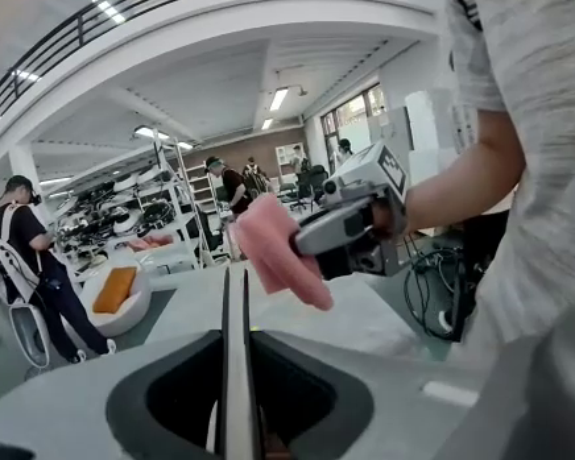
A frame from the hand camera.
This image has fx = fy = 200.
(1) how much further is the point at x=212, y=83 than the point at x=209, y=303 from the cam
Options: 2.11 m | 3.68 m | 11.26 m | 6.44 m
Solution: 2.11 m
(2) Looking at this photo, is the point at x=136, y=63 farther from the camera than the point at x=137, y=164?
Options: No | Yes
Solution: No
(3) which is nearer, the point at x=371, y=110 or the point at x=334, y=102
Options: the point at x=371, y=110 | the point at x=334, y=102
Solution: the point at x=371, y=110
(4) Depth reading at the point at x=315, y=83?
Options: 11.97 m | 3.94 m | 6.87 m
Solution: 3.94 m
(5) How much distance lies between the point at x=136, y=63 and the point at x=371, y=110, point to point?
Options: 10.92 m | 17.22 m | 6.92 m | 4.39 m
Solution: 4.39 m
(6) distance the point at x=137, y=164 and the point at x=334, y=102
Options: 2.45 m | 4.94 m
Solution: 4.94 m
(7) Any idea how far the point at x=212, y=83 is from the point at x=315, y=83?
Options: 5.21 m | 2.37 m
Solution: 2.37 m
